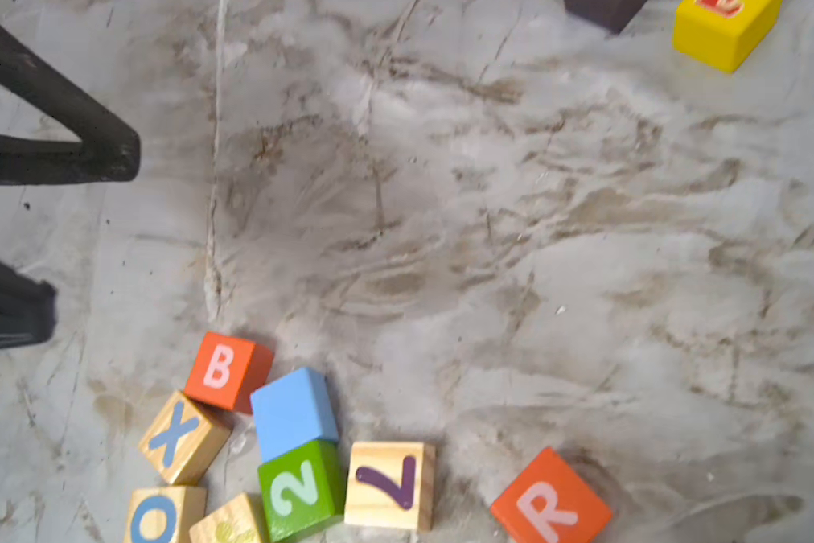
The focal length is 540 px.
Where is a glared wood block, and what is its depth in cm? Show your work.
Position in the image: (392, 467)
Edge pixels: (349, 481), (433, 488)
Apparent size = √((433 - 349)² + (488 - 481)²) = 84 px
Real size ≈ 3.2 cm
Distance from the camera = focal length · real size / apparent size = 540 · 3.2 / 84 = 20.6 cm
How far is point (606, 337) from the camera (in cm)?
20.5
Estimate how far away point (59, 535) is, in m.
0.26
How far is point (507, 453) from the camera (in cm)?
20.4
